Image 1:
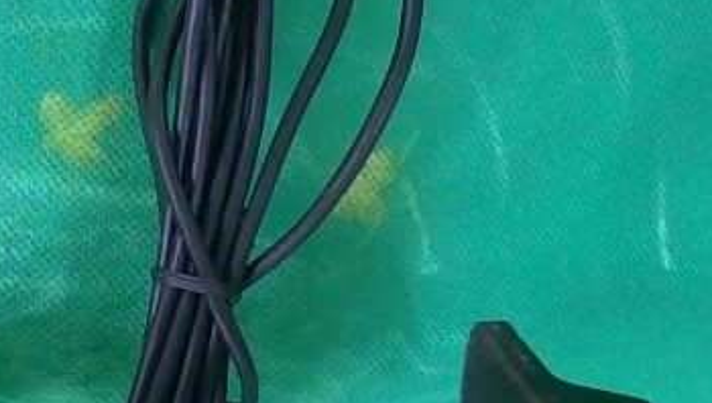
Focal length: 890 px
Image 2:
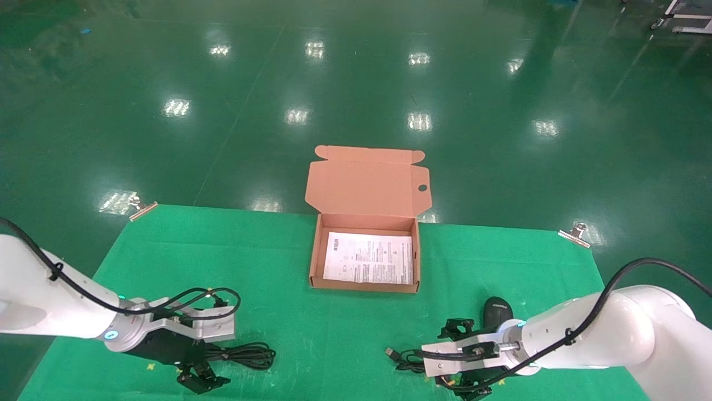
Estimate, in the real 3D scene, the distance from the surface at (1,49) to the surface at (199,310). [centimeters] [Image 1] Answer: Approx. 5.8 centimetres
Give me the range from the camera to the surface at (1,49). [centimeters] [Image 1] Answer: Approx. 15.2 centimetres
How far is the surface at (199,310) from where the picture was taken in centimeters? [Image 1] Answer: Approx. 14.8 centimetres
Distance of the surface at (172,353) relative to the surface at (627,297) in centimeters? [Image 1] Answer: Approx. 11.0 centimetres
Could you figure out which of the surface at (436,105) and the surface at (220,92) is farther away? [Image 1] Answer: The surface at (436,105)
